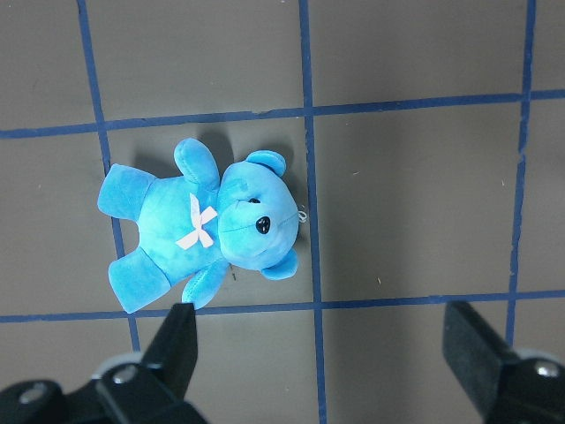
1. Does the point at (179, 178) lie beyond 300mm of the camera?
Yes
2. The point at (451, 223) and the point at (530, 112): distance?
I get 150mm.
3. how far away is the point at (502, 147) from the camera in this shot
Roughly 464mm.
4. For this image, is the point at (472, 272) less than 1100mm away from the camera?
Yes
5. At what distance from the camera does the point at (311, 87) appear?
Its depth is about 459mm.
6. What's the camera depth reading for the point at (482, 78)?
It's roughly 453mm from the lens.
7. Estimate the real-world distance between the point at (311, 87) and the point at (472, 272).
That's roughly 290mm.
